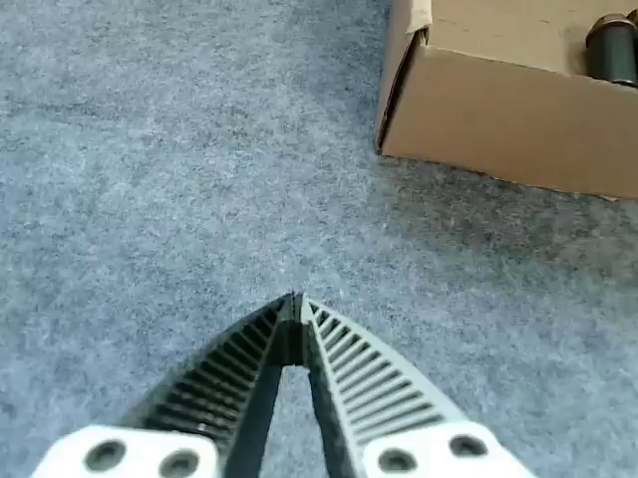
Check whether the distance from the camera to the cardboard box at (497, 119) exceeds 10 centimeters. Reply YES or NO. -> YES
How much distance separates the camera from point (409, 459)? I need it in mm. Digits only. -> 72
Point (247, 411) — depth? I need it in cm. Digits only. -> 8.7
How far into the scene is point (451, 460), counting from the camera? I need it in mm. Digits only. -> 70
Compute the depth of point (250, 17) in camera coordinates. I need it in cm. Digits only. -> 21.3
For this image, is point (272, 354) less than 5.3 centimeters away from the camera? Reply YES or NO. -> NO
